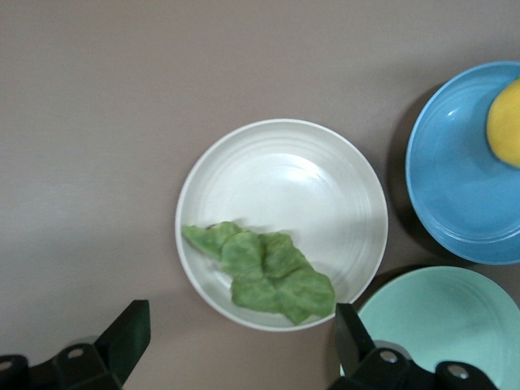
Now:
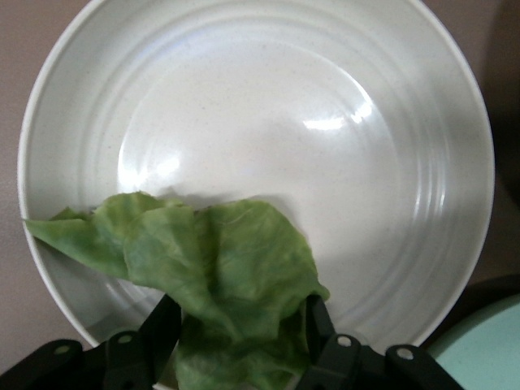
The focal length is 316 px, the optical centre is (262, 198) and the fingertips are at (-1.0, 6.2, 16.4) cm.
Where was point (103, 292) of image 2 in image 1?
[206, 263]
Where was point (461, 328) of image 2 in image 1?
[373, 293]
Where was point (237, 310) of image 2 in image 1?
[273, 280]
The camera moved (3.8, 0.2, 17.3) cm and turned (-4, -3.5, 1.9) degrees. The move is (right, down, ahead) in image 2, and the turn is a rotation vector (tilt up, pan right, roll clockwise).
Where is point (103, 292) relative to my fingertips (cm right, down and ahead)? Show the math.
In image 1: (206, 263)
Lens distortion: small
Without the rotation = (206, 263) rotated by (4, 3.5, -1.9) degrees = (228, 241)
Disparity in x = 228 - 103 = 125 px
Pixels from centre = 228 - 262 = -34 px
Depth = (focal length * move right - pixels from centre * move ahead) / disparity = (316 * 3.8 - (-34) * 17.3) / 125 = (1200.8 - (-588.2)) / 125 = 1789 / 125 = 14.3 cm
Right of the camera = (x - centre x) * depth / focal length = (103 - 262) * 14.3 / 316 = -7.2 cm
Down from the camera = (y - centre y) * depth / focal length = (292 - 198) * 14.3 / 316 = 4.3 cm
From the fingertips = (right, down, depth) - fingertips = (-7.2, 4.3, 14.3) - (-1.0, 6.2, 16.4) = (-6.2, -1.9, -2.1) cm
Is that point where the fingertips would close? no
